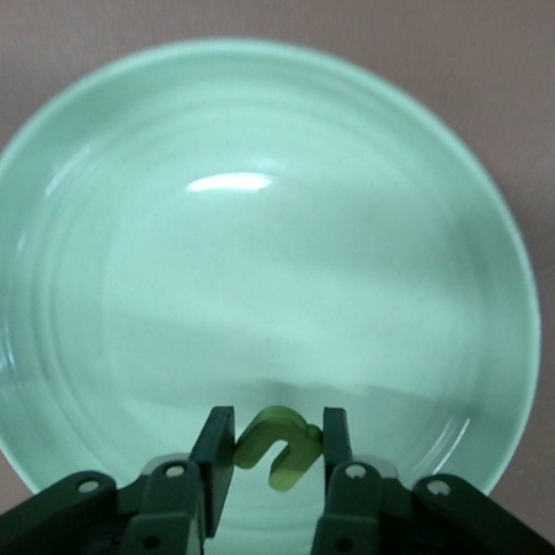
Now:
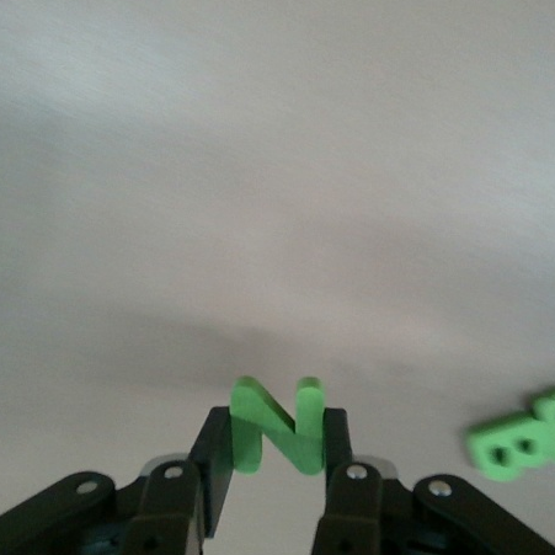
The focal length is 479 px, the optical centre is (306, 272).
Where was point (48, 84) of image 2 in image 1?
out of view
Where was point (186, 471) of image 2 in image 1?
on the gripper
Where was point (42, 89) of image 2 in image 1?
out of view
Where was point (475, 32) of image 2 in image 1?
out of view
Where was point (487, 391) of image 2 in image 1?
out of view
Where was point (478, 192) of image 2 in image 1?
out of view
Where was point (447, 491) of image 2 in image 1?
on the gripper
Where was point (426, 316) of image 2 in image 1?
out of view
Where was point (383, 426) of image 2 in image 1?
out of view
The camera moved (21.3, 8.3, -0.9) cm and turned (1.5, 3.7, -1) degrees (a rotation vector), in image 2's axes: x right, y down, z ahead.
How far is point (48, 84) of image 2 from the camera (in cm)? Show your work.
In image 1: out of view, so can't triangulate
Estimated depth ≈ 18.7 cm
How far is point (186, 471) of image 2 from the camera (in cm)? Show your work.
In image 1: it moves with the camera, so can't triangulate
Estimated depth ≈ 11.7 cm
